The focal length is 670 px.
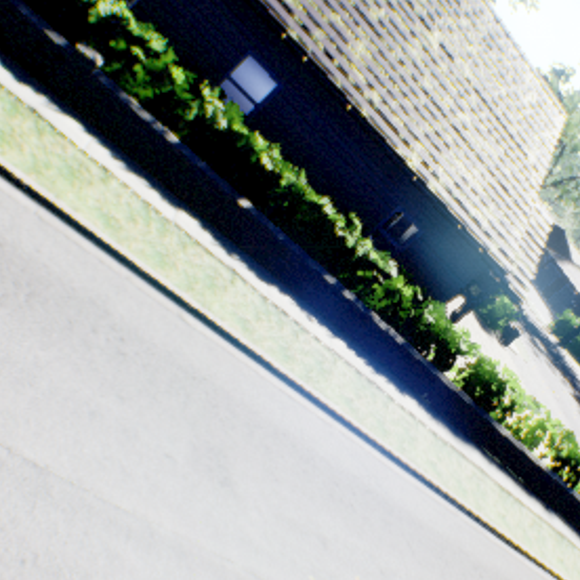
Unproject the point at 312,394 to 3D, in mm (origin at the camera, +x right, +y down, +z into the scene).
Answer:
(484, 1892, 12170)

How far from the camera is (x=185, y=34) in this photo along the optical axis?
15644mm

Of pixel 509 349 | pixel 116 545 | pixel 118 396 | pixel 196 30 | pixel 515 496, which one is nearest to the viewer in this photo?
pixel 116 545

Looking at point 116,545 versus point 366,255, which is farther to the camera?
point 366,255

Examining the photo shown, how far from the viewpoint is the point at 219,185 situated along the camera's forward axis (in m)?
14.0

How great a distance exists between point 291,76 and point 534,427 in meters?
11.2

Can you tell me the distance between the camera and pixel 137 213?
12153mm

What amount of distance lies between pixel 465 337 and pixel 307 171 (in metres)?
5.80

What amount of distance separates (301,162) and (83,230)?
7368mm

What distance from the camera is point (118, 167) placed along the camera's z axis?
1289 cm

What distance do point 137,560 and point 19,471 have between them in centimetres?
139

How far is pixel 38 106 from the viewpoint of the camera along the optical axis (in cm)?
1230

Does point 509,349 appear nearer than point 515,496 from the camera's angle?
No

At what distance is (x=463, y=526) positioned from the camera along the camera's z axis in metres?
13.2

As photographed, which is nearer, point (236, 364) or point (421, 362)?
point (236, 364)

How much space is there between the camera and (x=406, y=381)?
16.3 meters

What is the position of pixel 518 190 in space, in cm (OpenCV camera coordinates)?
(674, -293, 1901)

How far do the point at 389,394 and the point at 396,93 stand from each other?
7.42 meters

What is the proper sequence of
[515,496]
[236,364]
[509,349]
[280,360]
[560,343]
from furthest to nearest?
[560,343]
[509,349]
[515,496]
[280,360]
[236,364]

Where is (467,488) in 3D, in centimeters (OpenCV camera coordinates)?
(404, 452, 1447)

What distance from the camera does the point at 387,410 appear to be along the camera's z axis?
14189 millimetres

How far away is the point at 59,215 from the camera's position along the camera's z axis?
10580 mm

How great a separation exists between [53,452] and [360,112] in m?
11.2
